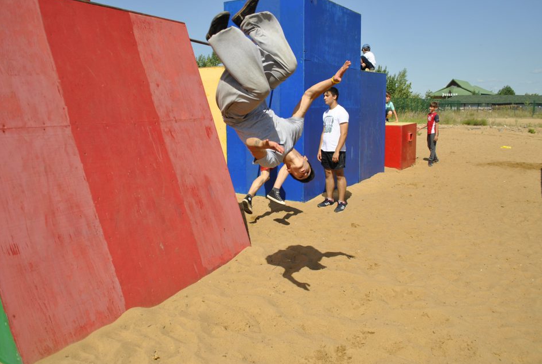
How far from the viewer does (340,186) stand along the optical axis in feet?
27.2

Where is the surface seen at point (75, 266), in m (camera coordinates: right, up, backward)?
(-1.60, -0.69, -3.88)

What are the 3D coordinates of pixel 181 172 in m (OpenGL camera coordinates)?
(-0.97, 0.11, -5.12)

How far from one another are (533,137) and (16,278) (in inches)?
889

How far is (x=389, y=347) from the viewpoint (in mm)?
3775

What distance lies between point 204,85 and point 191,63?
3590mm

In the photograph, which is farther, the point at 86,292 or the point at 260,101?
the point at 260,101

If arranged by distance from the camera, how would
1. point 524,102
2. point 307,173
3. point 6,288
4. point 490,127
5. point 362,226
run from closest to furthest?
point 6,288 < point 307,173 < point 362,226 < point 490,127 < point 524,102

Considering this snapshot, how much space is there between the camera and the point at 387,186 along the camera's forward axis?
34.6 ft

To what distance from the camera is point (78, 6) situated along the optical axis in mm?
4532

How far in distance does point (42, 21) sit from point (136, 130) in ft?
4.17

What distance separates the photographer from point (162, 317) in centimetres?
410

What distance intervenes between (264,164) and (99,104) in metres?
1.76

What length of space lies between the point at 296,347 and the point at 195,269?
1.55m

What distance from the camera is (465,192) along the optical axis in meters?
9.80

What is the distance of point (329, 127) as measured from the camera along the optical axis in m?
8.18

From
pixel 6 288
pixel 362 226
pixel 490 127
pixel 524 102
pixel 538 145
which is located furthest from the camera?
pixel 524 102

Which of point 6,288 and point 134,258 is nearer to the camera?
point 6,288

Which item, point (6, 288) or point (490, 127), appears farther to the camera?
point (490, 127)

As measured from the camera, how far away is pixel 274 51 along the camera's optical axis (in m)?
4.66

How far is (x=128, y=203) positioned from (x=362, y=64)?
8362 mm

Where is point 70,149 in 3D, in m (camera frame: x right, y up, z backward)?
(-1.74, 0.29, -4.12)

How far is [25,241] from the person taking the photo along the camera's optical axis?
3621 mm
